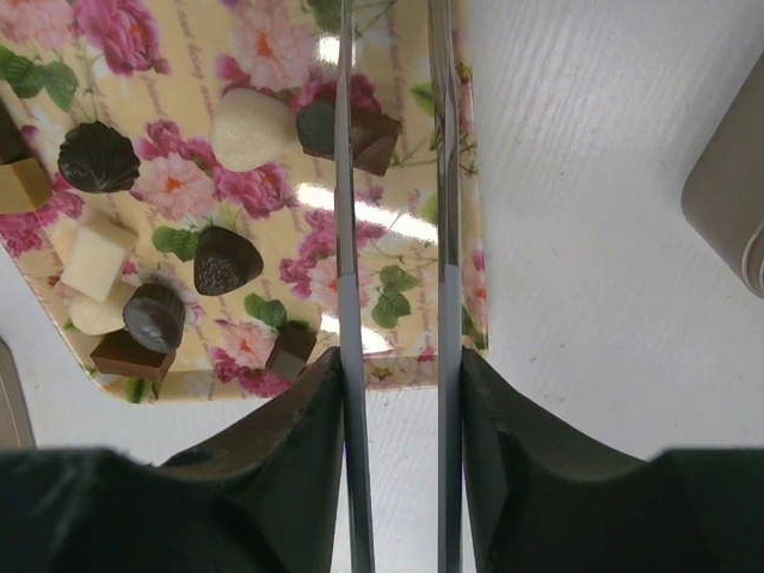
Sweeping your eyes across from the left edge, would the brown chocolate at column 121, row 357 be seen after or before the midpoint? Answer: before
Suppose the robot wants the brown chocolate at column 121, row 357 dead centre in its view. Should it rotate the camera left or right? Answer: left
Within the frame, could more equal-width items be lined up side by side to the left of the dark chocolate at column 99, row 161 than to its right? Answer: no
